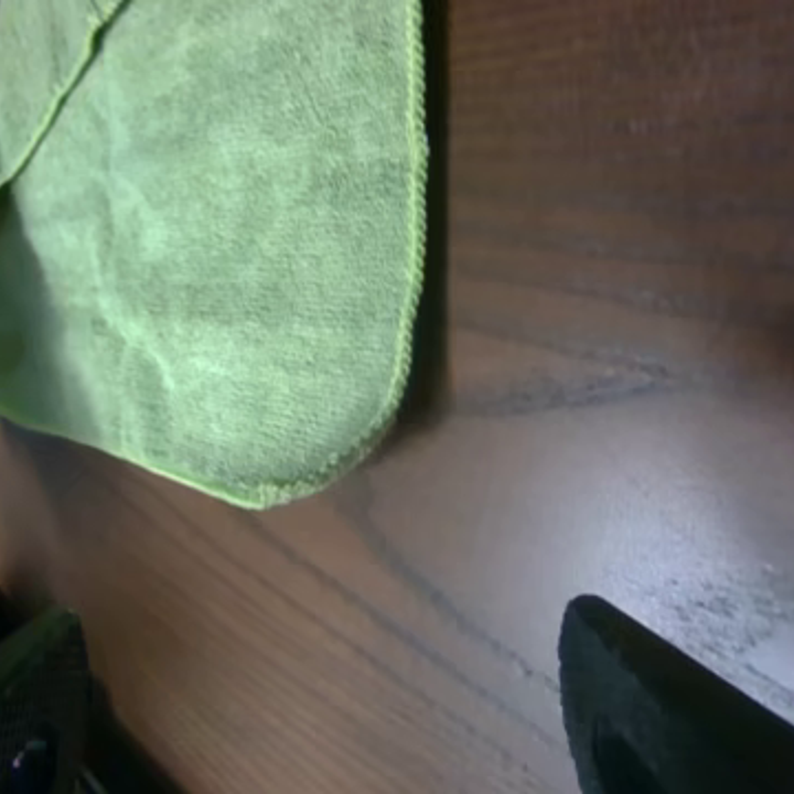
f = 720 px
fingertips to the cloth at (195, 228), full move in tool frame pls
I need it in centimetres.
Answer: 3.9 centimetres left; 2.2 centimetres up; 16.8 centimetres forward
